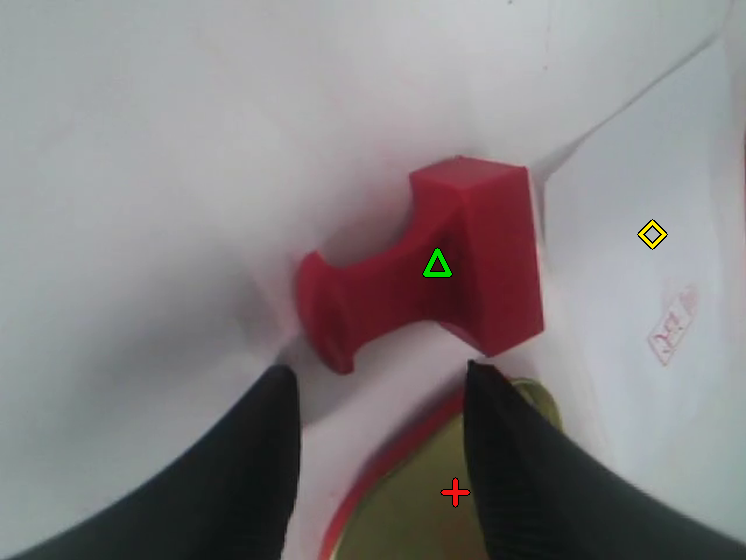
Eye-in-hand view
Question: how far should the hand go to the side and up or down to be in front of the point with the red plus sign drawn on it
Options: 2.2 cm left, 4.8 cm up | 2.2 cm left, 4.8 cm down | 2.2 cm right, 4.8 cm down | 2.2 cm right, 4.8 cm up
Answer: 2.2 cm right, 4.8 cm down

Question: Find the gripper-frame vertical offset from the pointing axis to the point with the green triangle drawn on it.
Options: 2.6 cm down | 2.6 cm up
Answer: 2.6 cm up

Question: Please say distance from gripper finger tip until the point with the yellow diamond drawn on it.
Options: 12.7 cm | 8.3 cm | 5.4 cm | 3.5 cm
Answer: 12.7 cm

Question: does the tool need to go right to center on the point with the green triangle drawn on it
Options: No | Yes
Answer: Yes

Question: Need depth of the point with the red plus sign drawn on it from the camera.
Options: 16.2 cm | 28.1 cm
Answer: 16.2 cm

